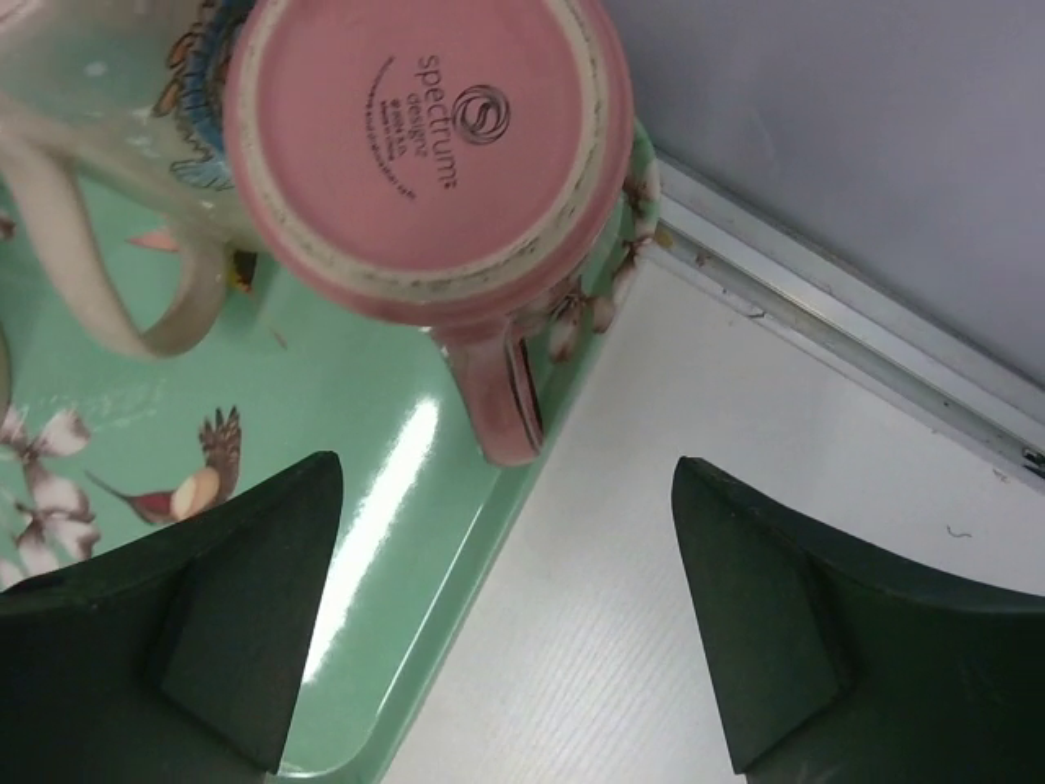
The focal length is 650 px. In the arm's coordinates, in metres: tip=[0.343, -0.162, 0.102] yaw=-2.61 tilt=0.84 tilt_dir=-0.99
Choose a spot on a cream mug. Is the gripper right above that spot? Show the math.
Cream mug: at (110, 82)
Where the gripper would land: (515, 450)
Error right in the picture ≈ -0.080 m
Error up in the picture ≈ 0.082 m
Picture right, in the arm's axes = (cos(yaw), sin(yaw)) = (cos(-2.61), sin(-2.61)) = (-0.862, -0.507)
Picture up, in the arm's axes = (-sin(yaw), cos(yaw)) = (0.507, -0.862)
Move = error right × picture right + error up × picture up = -0.080 × (-0.862, -0.507) + 0.082 × (0.507, -0.862) = (0.111, -0.030) m
Target = tip + move = (0.343, -0.162) + (0.111, -0.030) = (0.454, -0.192) m
Distance to move = √(0.111² + (-0.030)²) = 0.115 m
Lined up (within 0.02 m)? 0.115 ≥ 0.02, so no
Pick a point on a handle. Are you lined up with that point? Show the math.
Handle: at (41, 180)
Where the gripper would land: (515, 450)
Error right in the picture ≈ -0.108 m
Error up in the picture ≈ 0.067 m
Picture right, in the arm's axes = (cos(yaw), sin(yaw)) = (cos(-2.61), sin(-2.61)) = (-0.862, -0.507)
Picture up, in the arm's axes = (-sin(yaw), cos(yaw)) = (0.507, -0.862)
Move = error right × picture right + error up × picture up = -0.108 × (-0.862, -0.507) + 0.067 × (0.507, -0.862) = (0.127, -0.003) m
Target = tip + move = (0.343, -0.162) + (0.127, -0.003) = (0.470, -0.165) m
Distance to move = √(0.127² + (-0.003)²) = 0.127 m
Lined up (within 0.02 m)? 0.127 ≥ 0.02, so no
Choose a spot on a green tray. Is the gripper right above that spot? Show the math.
Green tray: at (356, 387)
Where the gripper would land: (515, 450)
Error right in the picture ≈ -0.065 m
Error up in the picture ≈ 0.016 m
Picture right, in the arm's axes = (cos(yaw), sin(yaw)) = (cos(-2.61), sin(-2.61)) = (-0.862, -0.507)
Picture up, in the arm's axes = (-sin(yaw), cos(yaw)) = (0.507, -0.862)
Move = error right × picture right + error up × picture up = -0.065 × (-0.862, -0.507) + 0.016 × (0.507, -0.862) = (0.064, 0.019) m
Target = tip + move = (0.343, -0.162) + (0.064, 0.019) = (0.407, -0.143) m
Distance to move = √(0.064² + 0.019²) = 0.067 m
Lined up (within 0.02 m)? 0.067 ≥ 0.02, so no
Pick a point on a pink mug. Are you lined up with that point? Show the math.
Pink mug: at (430, 151)
Where the gripper would land: (515, 450)
Error right in the picture ≈ -0.016 m
Error up in the picture ≈ 0.068 m
Picture right, in the arm's axes = (cos(yaw), sin(yaw)) = (cos(-2.61), sin(-2.61)) = (-0.862, -0.507)
Picture up, in the arm's axes = (-sin(yaw), cos(yaw)) = (0.507, -0.862)
Move = error right × picture right + error up × picture up = -0.016 × (-0.862, -0.507) + 0.068 × (0.507, -0.862) = (0.048, -0.051) m
Target = tip + move = (0.343, -0.162) + (0.048, -0.051) = (0.391, -0.213) m
Distance to move = √(0.048² + (-0.051)²) = 0.070 m
Lined up (within 0.02 m)? 0.070 ≥ 0.02, so no
